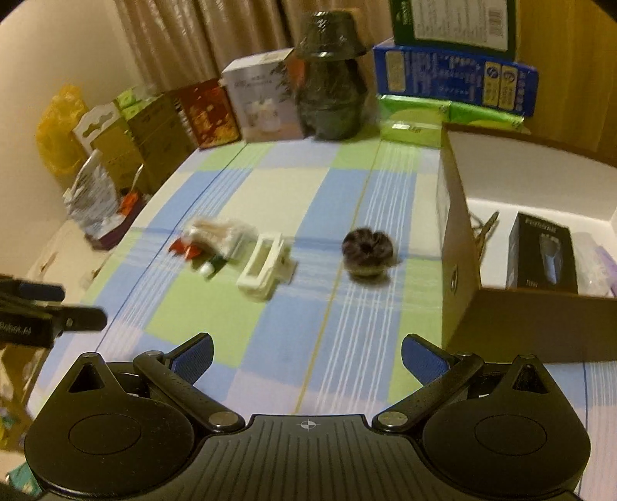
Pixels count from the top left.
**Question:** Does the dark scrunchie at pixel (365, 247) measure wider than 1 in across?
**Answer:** Yep

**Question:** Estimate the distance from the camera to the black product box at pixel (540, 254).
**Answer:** 9 in

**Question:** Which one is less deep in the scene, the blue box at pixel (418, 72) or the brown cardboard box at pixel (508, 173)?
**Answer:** The brown cardboard box

